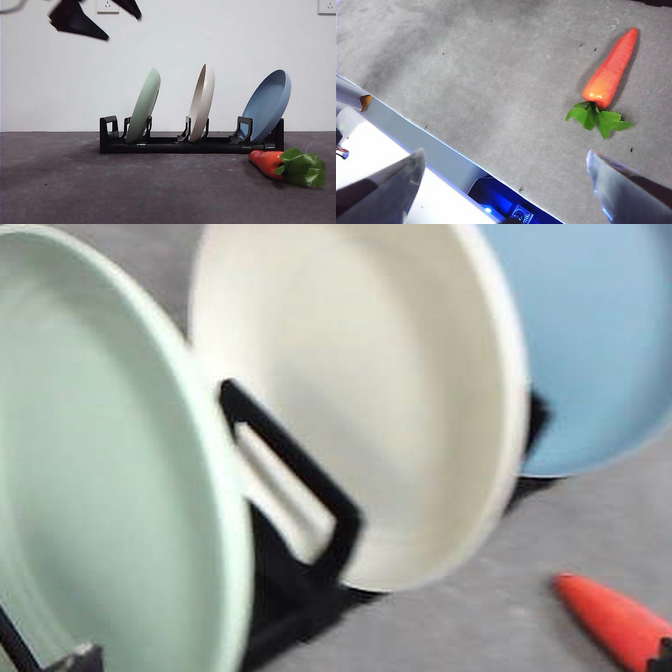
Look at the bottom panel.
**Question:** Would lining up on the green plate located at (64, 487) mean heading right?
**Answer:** no

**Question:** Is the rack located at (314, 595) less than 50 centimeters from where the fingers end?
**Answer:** yes

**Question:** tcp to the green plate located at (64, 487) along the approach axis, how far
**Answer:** 203 millimeters

